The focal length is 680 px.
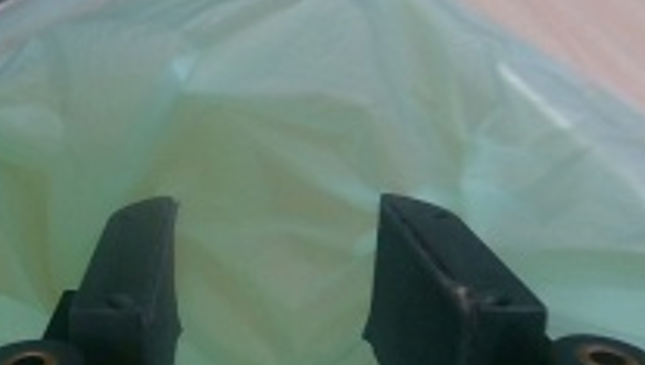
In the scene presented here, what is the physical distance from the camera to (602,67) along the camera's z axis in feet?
1.188

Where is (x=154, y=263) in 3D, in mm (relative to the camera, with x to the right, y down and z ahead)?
(-21, 10, 81)

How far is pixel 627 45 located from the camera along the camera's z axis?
14.59 inches

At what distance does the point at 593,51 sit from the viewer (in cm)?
36.8

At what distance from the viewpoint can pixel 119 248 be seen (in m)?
0.085

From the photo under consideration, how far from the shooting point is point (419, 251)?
0.299ft

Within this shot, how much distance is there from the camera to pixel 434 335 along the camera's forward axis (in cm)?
8.4

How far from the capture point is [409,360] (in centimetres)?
9.2

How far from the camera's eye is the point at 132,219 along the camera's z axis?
9.2cm

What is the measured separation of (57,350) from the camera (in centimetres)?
6.6
